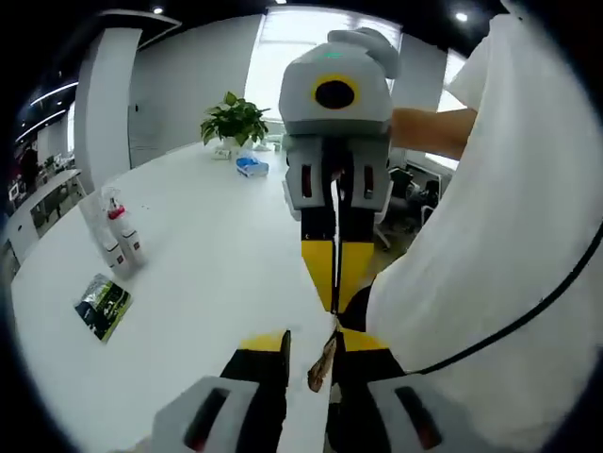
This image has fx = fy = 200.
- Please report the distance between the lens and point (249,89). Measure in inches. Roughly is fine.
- 71 inches.
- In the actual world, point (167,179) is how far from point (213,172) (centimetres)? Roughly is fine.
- Roughly 22 centimetres.
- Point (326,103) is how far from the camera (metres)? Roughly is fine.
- It's roughly 0.11 metres from the lens.
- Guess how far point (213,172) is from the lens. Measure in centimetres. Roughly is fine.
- 78 centimetres or so.
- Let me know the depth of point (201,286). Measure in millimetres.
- Maybe 317 millimetres.
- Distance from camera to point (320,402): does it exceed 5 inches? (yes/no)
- Yes.
